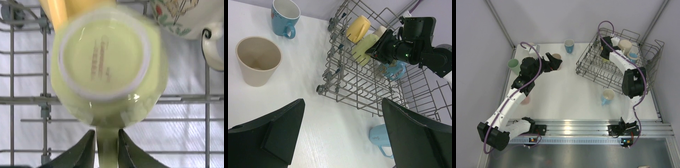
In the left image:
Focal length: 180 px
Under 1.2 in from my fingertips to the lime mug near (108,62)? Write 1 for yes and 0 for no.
0
